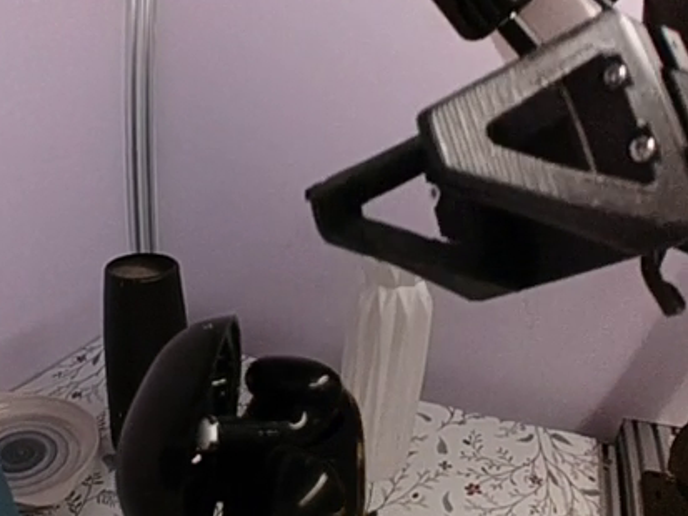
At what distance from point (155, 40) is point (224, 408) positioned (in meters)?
0.78

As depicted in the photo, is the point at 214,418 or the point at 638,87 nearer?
the point at 214,418

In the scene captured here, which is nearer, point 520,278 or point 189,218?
point 520,278

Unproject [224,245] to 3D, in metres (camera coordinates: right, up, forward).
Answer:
(-0.174, 0.018, 0.815)

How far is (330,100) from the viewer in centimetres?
69.8

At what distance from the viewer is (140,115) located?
77.4 centimetres

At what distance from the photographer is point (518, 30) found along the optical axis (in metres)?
0.19

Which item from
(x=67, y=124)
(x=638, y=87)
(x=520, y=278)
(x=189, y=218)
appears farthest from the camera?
(x=189, y=218)

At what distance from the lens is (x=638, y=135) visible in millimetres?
133

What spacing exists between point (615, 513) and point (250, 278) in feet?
1.88

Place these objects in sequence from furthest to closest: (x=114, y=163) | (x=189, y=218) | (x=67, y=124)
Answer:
(x=189, y=218) → (x=114, y=163) → (x=67, y=124)

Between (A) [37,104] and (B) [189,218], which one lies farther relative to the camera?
(B) [189,218]

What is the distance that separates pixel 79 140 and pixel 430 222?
0.47 meters

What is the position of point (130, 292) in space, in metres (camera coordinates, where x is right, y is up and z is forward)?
(-0.190, -0.031, 0.481)

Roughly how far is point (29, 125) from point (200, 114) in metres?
0.24

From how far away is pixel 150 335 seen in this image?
19.56 inches

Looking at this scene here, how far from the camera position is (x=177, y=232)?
0.84 metres

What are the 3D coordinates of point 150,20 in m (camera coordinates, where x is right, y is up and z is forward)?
(-0.273, 0.344, 0.737)

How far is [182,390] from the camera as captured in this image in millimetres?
88

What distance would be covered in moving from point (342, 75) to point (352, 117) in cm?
5.4

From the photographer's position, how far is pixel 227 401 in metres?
0.09

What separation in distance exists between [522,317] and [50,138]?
641mm

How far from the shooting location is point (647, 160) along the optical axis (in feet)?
0.43
